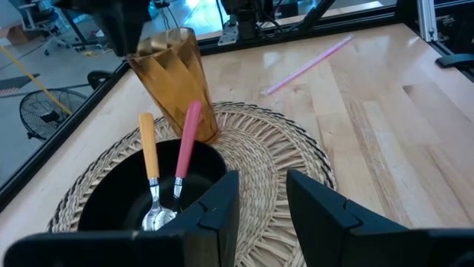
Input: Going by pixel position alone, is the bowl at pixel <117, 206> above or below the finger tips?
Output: Below
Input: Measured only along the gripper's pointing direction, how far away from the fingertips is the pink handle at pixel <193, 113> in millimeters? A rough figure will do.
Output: 188 millimetres
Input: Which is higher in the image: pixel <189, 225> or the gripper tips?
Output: The gripper tips
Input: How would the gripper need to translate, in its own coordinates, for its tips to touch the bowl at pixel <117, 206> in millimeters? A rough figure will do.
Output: Left 156 millimetres, down 121 millimetres, forward 142 millimetres
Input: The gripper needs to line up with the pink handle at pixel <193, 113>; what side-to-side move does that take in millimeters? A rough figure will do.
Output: Left 66 millimetres
